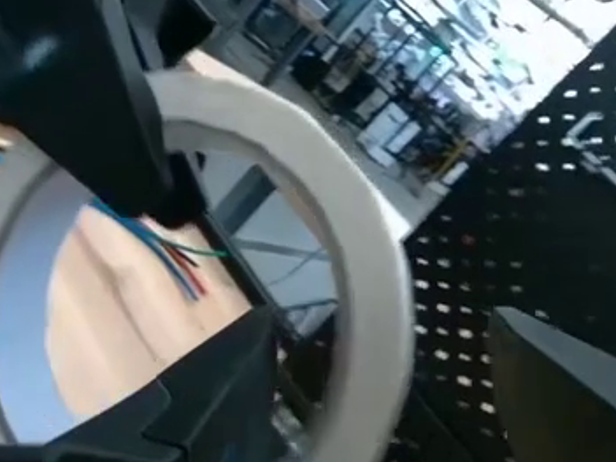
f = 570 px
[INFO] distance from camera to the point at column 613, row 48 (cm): 39.7
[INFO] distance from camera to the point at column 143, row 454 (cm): 5.5
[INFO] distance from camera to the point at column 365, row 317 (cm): 10.8
